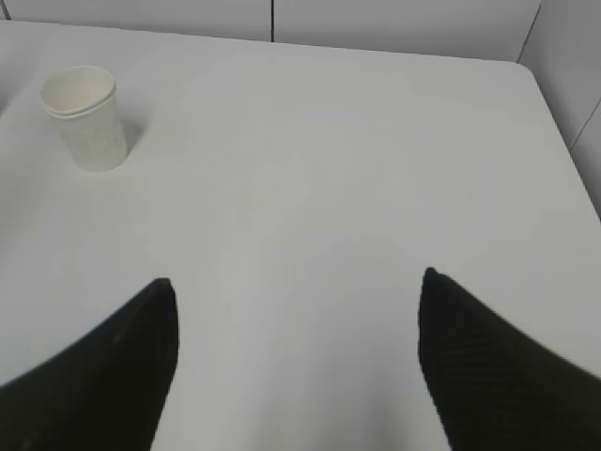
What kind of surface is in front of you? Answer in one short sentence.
It is a plain, smooth white tabletop.
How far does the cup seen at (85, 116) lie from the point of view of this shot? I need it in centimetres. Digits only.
43.3
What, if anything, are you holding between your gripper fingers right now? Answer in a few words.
Nothing, the gripper is empty
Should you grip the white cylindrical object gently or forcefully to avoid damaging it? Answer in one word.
Gently
